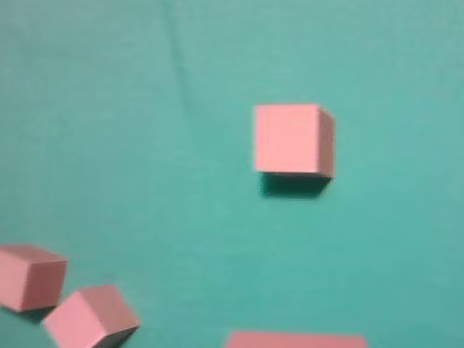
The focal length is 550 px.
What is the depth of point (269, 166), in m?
0.246
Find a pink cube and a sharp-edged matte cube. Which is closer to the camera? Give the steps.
Pink cube: pixel (295, 141), depth ≈ 24.1 cm
Sharp-edged matte cube: pixel (25, 274), depth ≈ 30.2 cm
Depths: 24.1 < 30.2
Answer: pink cube
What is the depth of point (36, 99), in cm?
32.4
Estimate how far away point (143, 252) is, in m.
0.307
